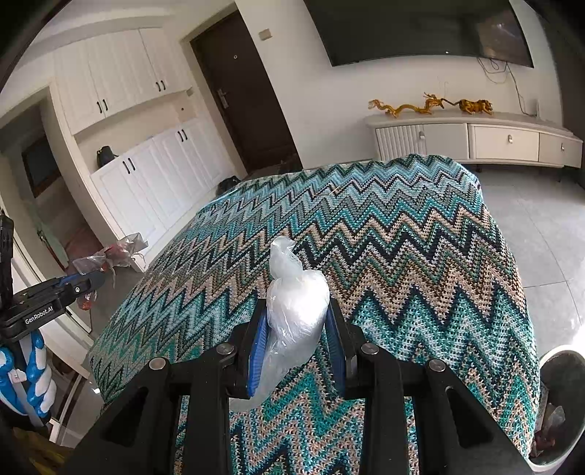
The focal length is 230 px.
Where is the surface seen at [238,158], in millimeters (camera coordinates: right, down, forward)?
(-714, -1102, 2528)

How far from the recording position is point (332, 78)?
3.844ft

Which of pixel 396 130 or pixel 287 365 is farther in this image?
pixel 396 130

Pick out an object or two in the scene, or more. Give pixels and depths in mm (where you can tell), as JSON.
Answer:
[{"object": "knotted white plastic bag", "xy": [296, 296], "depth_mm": 107}, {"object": "white trash bin", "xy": [559, 406]}]

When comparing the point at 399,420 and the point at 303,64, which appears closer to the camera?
the point at 399,420

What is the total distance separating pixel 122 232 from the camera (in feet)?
4.659

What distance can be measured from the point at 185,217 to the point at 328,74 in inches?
70.88

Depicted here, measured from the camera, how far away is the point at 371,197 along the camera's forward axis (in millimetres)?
335

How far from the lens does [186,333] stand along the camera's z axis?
0.236 metres

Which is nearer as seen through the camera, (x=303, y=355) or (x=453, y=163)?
(x=303, y=355)

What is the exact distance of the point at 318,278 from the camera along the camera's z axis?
4.53 inches

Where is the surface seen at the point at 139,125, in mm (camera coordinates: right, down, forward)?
(-1571, -1232, 1587)

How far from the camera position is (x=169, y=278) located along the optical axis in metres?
0.351

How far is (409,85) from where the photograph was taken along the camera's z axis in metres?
1.021

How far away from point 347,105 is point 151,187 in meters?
1.738

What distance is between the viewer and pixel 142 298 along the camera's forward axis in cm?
33.0

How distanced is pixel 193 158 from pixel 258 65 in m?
1.197

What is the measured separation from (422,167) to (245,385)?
1.455ft
